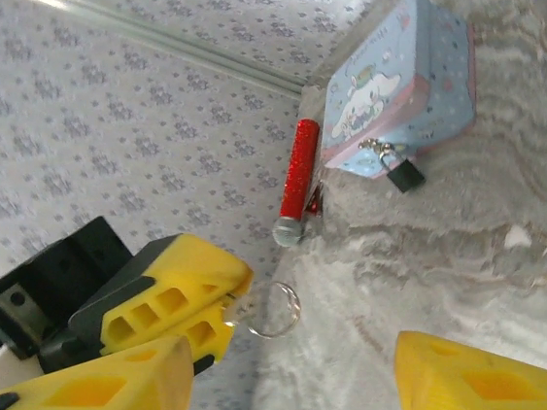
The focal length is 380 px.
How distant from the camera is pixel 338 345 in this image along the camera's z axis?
47.0 cm

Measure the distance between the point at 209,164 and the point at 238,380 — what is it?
1.439ft

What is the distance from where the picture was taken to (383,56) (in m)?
0.381

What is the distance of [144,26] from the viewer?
0.800m

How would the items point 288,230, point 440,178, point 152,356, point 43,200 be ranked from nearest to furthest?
1. point 152,356
2. point 440,178
3. point 288,230
4. point 43,200

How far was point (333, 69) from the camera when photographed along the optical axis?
0.706 metres

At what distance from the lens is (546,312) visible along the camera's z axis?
0.242 m

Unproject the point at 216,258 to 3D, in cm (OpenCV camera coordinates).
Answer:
(-2.4, 2.3, 16.3)

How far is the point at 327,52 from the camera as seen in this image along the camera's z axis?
789 millimetres

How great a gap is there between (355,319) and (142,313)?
343mm

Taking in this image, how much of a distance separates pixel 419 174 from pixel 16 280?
1.143 feet

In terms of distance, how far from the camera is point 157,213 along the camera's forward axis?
2.471ft

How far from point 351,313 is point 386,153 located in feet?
0.652

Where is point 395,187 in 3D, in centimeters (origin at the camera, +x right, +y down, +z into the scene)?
(14.2, -2.0, 43.5)

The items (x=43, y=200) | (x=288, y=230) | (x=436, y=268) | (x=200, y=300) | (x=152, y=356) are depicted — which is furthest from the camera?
(x=43, y=200)

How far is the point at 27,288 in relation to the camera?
171mm

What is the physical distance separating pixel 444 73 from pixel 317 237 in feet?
1.072

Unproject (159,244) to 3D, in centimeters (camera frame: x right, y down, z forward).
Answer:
(-5.4, 1.9, 18.2)

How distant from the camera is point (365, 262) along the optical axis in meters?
0.457

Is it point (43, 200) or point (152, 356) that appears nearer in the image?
point (152, 356)

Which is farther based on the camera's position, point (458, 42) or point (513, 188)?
point (458, 42)

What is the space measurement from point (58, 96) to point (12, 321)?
694 mm

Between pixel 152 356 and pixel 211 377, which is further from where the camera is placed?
pixel 211 377
